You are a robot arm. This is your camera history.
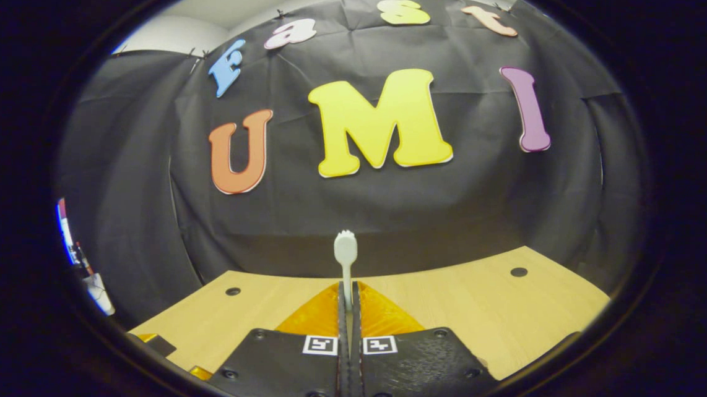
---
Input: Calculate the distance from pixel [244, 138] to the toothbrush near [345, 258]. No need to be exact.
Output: approx. 651 mm
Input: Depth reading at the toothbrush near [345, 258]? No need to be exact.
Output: approx. 128 mm
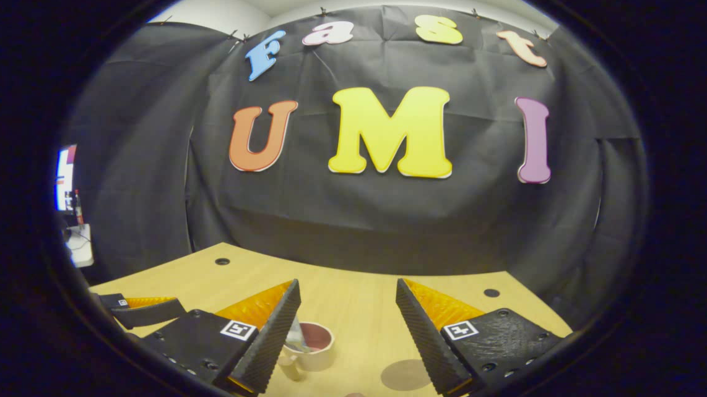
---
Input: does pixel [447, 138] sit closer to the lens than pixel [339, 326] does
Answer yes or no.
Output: no
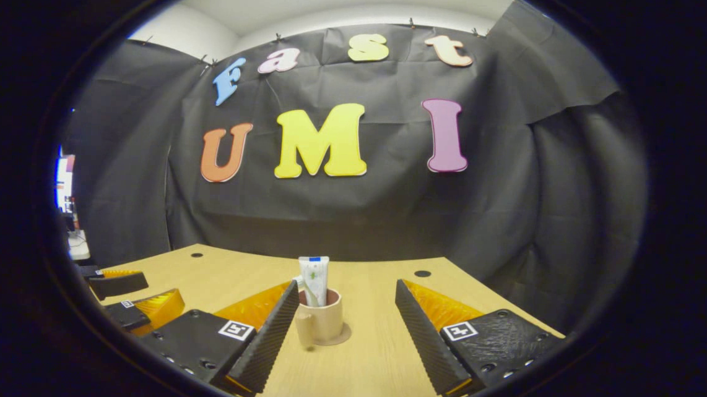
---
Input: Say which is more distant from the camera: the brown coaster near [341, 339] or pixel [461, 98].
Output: pixel [461, 98]
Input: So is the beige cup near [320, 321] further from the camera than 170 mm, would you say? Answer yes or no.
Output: yes
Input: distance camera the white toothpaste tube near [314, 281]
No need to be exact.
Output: approx. 287 mm
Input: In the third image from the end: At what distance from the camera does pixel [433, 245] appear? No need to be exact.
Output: approx. 503 mm
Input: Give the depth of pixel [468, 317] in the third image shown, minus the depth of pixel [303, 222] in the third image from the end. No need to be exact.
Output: -470 mm
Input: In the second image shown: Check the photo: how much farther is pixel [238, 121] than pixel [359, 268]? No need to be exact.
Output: approx. 92 mm
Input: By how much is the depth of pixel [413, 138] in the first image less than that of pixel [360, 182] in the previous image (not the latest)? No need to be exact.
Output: 92 mm
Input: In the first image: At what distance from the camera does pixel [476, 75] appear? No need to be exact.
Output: approx. 388 mm
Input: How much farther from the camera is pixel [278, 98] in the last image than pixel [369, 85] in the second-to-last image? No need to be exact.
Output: 196 mm
